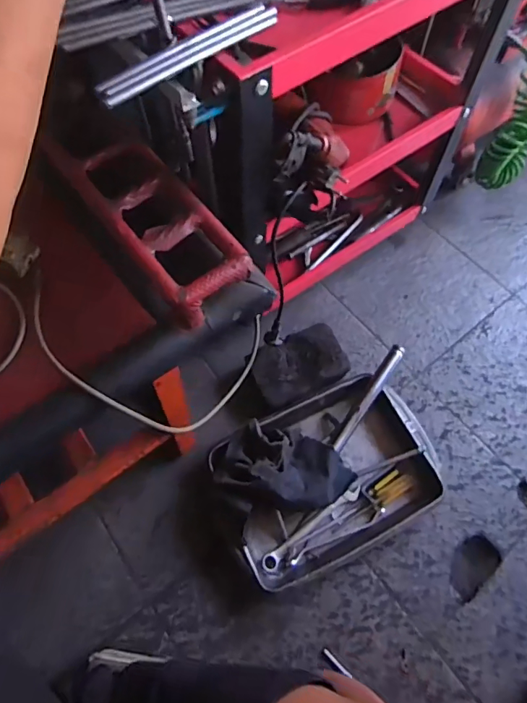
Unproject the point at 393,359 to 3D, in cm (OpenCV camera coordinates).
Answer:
(22.8, 1.1, 81.0)

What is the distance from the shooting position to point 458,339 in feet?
2.956

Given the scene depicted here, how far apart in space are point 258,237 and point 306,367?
0.939 ft

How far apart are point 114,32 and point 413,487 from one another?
0.743 m

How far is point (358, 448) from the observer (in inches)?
32.49

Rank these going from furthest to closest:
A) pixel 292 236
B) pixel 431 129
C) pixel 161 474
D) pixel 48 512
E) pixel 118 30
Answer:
pixel 292 236 > pixel 161 474 > pixel 431 129 > pixel 48 512 > pixel 118 30

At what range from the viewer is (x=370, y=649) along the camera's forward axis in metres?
0.699

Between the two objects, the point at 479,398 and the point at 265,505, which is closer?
the point at 265,505

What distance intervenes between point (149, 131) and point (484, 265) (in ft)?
2.414

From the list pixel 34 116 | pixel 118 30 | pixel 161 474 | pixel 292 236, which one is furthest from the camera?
pixel 292 236

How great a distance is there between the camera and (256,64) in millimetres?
409

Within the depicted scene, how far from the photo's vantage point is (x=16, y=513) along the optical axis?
0.631m

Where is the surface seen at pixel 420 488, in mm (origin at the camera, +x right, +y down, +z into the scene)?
(255, 220, 765)

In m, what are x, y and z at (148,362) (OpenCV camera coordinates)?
(-0.126, 0.011, 0.500)

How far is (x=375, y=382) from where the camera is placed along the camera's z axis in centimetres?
80.0

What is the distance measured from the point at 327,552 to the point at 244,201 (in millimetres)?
545

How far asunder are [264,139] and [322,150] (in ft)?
0.333

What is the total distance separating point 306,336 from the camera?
838mm

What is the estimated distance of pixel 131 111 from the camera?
1.877ft

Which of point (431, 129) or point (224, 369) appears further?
point (224, 369)

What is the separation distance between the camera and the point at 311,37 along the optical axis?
0.437 metres

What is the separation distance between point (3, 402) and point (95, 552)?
36.2 centimetres

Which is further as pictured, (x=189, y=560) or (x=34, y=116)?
(x=189, y=560)
